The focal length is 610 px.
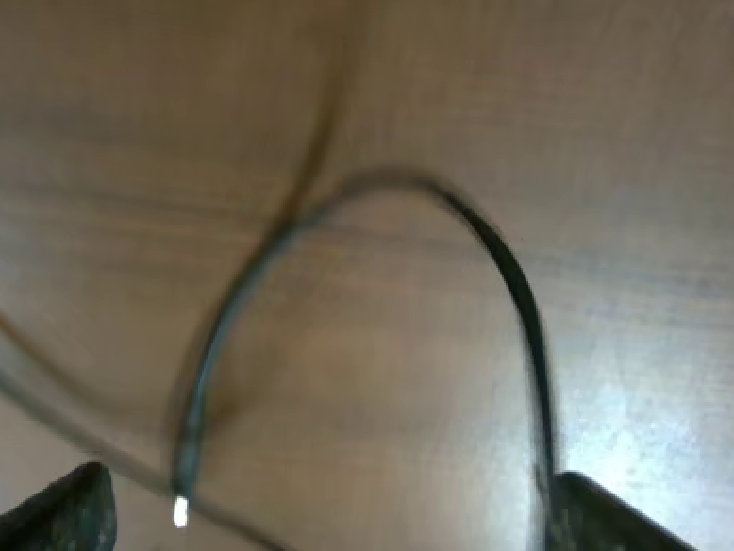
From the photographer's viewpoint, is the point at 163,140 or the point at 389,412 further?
the point at 389,412

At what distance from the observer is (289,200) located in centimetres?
19.1

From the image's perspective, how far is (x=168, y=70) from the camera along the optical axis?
0.580 feet

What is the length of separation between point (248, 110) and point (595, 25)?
10.1 cm

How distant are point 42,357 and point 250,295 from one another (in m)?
0.081

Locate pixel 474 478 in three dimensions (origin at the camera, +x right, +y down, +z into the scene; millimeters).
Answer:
(39, 75, 228)

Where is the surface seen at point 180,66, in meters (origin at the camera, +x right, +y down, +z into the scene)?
(-0.055, -0.061, 0.176)

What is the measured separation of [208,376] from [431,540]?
0.108 metres

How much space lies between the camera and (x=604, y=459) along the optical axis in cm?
22.3

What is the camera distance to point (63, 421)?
223 millimetres

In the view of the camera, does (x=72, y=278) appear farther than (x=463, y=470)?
No

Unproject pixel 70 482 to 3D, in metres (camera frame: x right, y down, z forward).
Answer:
(-0.041, 0.028, 0.082)

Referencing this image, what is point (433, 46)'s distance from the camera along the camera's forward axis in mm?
173

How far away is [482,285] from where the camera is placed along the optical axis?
0.655ft

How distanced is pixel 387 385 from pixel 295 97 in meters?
0.101

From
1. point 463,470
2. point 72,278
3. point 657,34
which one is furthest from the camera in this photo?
point 463,470

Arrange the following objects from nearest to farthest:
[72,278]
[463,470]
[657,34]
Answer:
[657,34] < [72,278] < [463,470]

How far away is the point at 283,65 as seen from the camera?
17.6cm

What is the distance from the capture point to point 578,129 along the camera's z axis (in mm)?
181

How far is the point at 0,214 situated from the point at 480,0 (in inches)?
6.40

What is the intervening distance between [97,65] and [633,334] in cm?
18.8

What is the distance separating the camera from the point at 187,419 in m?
0.221

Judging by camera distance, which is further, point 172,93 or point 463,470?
point 463,470
